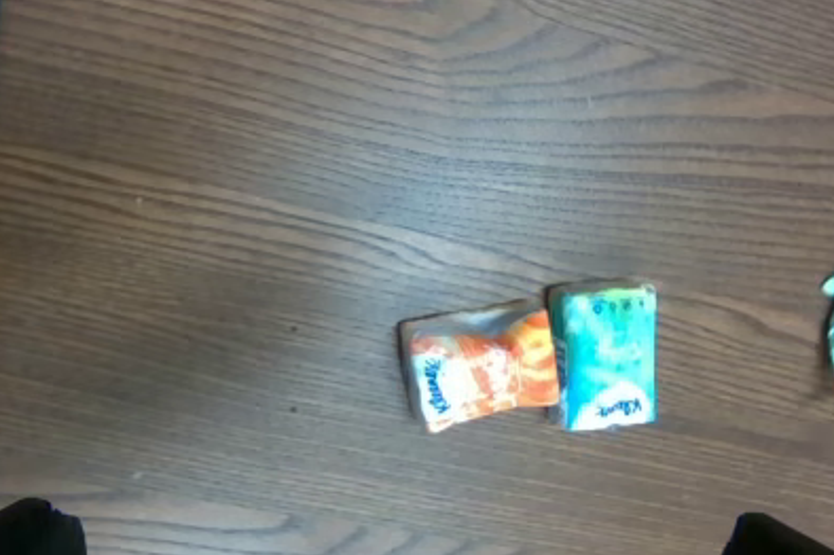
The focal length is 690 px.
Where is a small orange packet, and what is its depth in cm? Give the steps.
Location: (479, 352)
Opposite edges: (407, 379), (553, 352)
Span in the image = sqrt((553 - 407)**2 + (379 - 352)**2) = 148 px
Real span ~ 7.4 cm
Depth = focal length * real span / span in the image = 690 * 7.4 / 148 = 34.5 cm
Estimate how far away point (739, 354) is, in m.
0.396
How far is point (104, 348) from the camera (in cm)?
34.4
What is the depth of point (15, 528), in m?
0.085
